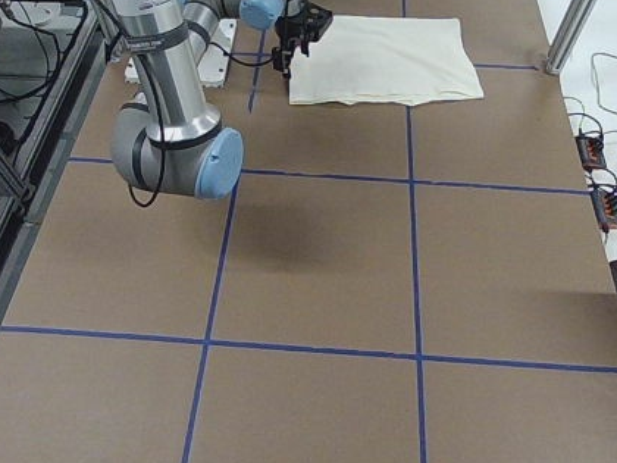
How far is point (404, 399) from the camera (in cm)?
96.4
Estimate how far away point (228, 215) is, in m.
1.19
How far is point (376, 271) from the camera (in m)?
1.11
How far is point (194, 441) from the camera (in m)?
0.93
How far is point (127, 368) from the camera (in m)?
0.99
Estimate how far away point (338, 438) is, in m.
0.93
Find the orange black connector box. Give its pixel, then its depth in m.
(589, 147), 1.381 m
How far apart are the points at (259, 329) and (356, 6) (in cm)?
101.5
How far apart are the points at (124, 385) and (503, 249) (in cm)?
79.0
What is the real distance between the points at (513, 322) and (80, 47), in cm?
231.8
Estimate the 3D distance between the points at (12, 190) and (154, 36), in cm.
167.6
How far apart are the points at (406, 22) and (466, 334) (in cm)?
90.2
